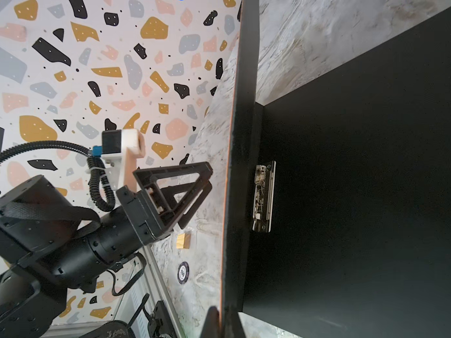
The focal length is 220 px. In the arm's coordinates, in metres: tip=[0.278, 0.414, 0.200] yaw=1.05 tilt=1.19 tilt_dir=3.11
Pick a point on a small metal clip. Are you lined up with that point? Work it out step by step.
Small metal clip: pixel (264, 197)
Spot straight below the gripper: (367, 315)
Gap right in the image ≈ -0.089 m
Gap up in the image ≈ 0.141 m
Image right, in the arm's axes = (cos(yaw), sin(yaw)) = (cos(1.05), sin(1.05)) = (0.498, 0.867)
Image up, in the arm's axes = (-sin(yaw), cos(yaw)) = (-0.867, 0.498)
Move = gap right × image right + gap up × image up = -0.089 × (0.498, 0.867) + 0.141 × (-0.867, 0.498) = (-0.167, -0.007) m
Target = tip + move = (0.278, 0.414) + (-0.167, -0.007) = (0.111, 0.407) m
Length of the move = √((-0.167)² + (-0.007)²) = 0.167 m
Lined up (within 0.02 m)? 0.167 ≥ 0.02, so no
